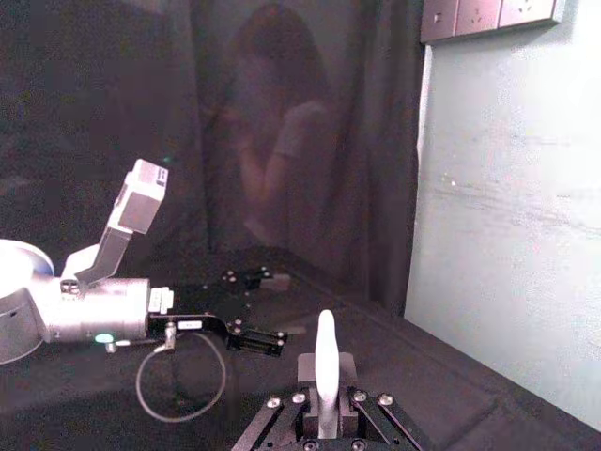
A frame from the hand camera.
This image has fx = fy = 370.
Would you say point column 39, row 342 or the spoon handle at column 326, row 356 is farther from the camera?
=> Point column 39, row 342
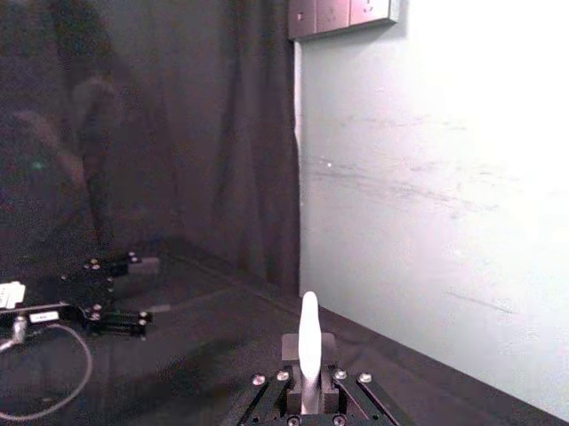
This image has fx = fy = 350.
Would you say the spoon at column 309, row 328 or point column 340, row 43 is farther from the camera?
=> Point column 340, row 43
